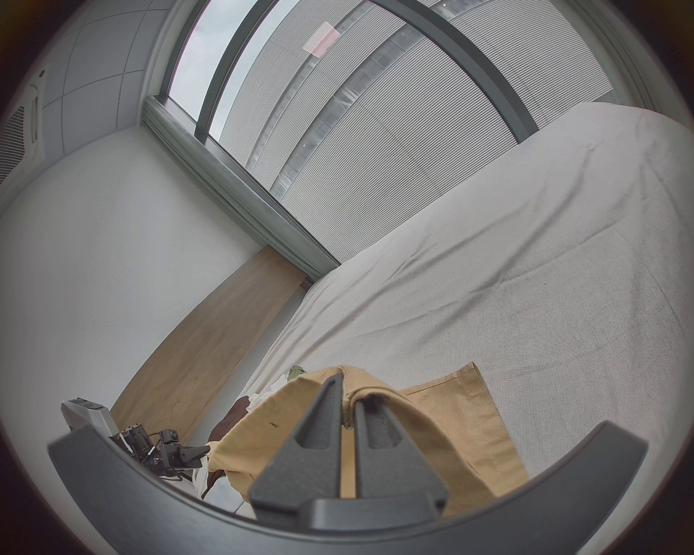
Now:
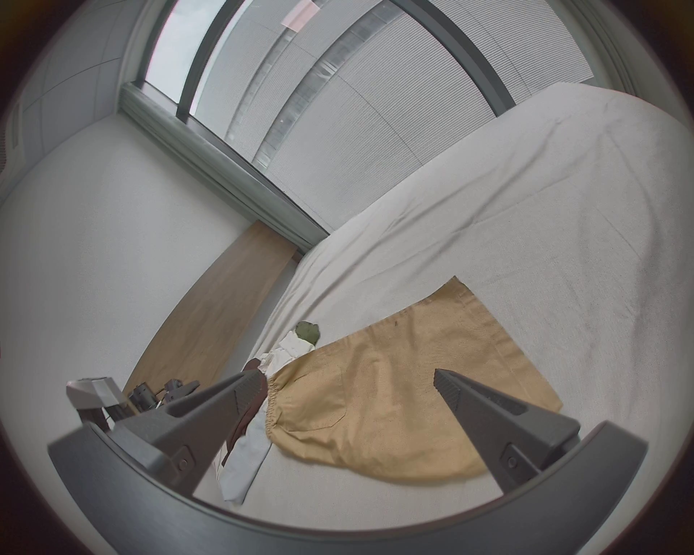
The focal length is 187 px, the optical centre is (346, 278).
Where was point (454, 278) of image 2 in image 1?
[471, 364]
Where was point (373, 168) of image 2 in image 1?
[387, 198]
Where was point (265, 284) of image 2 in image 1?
[269, 313]
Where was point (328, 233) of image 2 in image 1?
[338, 263]
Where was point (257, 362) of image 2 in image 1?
[246, 402]
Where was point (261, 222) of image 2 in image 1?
[271, 248]
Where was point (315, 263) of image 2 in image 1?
[321, 297]
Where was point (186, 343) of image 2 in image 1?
[182, 366]
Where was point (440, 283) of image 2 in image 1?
[451, 364]
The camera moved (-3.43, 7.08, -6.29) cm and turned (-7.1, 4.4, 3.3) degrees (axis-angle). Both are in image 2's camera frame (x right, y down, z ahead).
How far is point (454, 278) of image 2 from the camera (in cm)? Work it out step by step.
Match in image 1: (471, 364)
Lens distortion: too large to triangulate
Depth by eye: about 27.8 cm
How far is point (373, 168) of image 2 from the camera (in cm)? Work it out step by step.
Match in image 1: (387, 198)
Lens distortion: too large to triangulate
Depth by eye: about 99.5 cm
